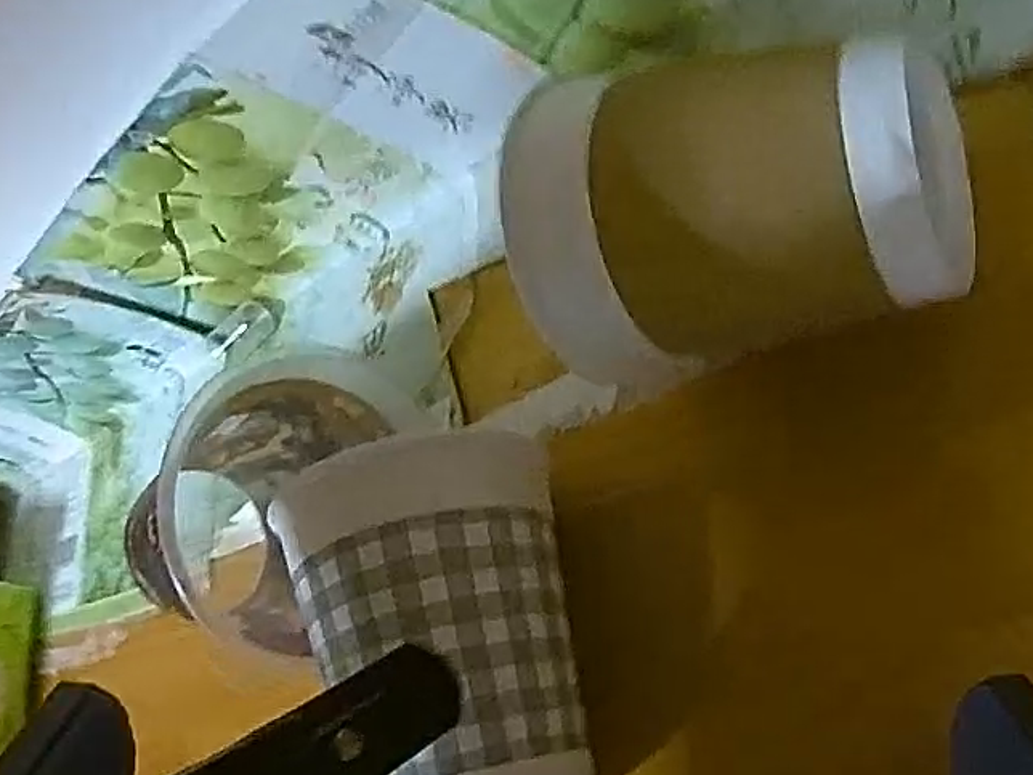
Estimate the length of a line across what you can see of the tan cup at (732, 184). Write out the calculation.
True size ≈ 5.7 cm
Edge pixels: (710, 58), (761, 348)
Apparent size = √((761 - 710)² + (348 - 58)²) = 294 px
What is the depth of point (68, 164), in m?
0.29
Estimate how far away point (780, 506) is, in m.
0.21
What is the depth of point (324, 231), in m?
0.34
